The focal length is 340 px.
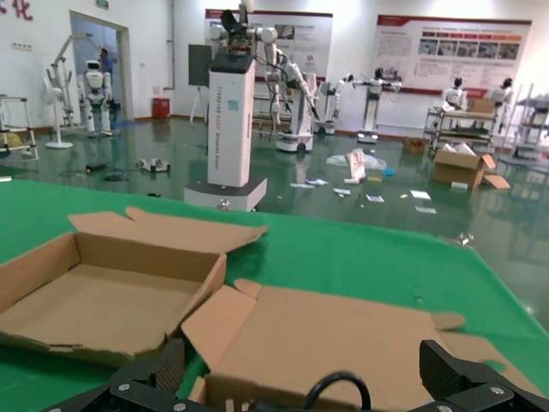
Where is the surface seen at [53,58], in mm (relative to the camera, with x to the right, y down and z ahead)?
(-3336, -2235, 4975)

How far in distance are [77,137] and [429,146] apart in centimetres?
587.5

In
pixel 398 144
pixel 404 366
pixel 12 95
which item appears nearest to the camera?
pixel 404 366

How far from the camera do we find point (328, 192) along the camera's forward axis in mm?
3689

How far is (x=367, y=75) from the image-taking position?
612.5cm

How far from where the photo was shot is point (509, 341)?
431 mm

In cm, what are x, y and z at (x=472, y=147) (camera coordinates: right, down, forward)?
(306.3, -95.1, 521.3)

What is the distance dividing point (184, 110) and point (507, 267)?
643.2 cm

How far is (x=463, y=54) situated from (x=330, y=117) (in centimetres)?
247.8

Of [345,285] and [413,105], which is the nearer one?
[345,285]

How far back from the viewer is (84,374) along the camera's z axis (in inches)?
13.10

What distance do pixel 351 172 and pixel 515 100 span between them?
359.4 cm

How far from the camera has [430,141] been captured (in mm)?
5711

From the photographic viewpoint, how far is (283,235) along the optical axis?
69.4cm

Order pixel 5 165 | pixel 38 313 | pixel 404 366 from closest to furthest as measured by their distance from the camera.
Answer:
pixel 404 366, pixel 38 313, pixel 5 165

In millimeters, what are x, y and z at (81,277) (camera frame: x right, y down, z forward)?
(-286, 102, 489)

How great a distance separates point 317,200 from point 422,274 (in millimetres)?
2842

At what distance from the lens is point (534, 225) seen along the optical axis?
319.7cm

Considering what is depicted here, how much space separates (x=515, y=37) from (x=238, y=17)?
5425 mm

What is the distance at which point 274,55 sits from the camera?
3089 millimetres

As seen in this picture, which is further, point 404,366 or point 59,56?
point 59,56

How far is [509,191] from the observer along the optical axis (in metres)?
4.28

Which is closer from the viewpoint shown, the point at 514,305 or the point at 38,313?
the point at 38,313
